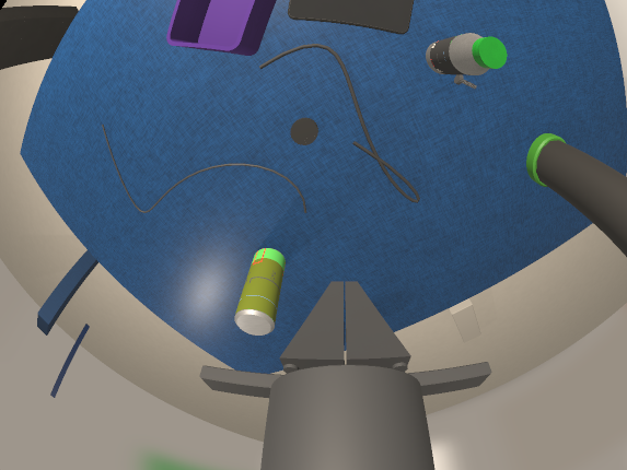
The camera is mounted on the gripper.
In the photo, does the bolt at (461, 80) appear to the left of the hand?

nope

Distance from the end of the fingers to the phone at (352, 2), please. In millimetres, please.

300 millimetres

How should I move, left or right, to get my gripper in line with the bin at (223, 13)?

left

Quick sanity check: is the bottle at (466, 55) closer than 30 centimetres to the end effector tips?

yep

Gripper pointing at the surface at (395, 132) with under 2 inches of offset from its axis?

nope

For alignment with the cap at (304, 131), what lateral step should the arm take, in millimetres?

left 46 millimetres

